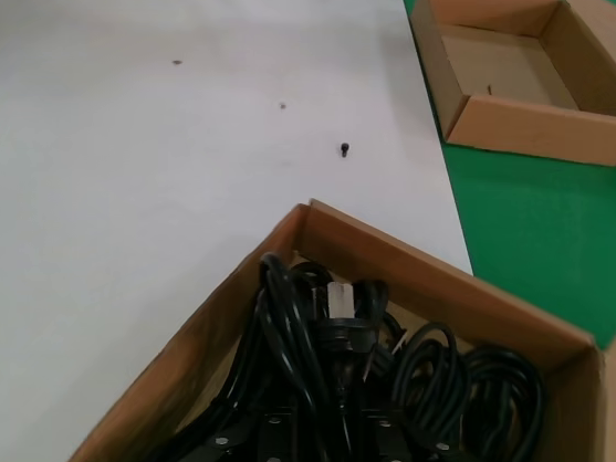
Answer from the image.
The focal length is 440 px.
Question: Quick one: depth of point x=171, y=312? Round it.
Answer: 27cm.

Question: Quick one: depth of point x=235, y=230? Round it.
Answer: 31cm.

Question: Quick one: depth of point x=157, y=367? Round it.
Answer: 18cm.

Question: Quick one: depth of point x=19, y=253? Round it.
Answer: 27cm.

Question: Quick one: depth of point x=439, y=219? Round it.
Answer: 35cm.

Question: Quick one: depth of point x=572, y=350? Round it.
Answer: 24cm.

